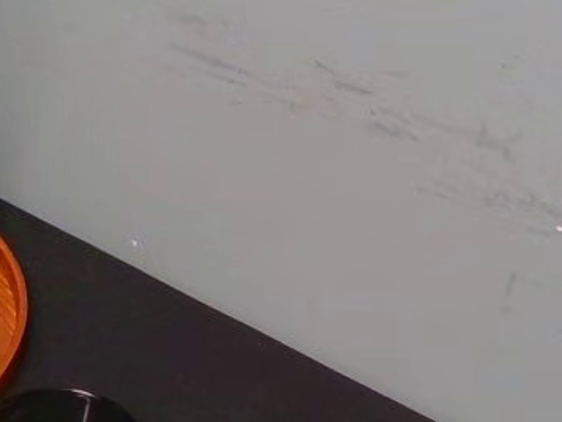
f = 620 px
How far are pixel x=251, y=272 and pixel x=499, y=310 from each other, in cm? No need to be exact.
17
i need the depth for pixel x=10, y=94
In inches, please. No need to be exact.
19
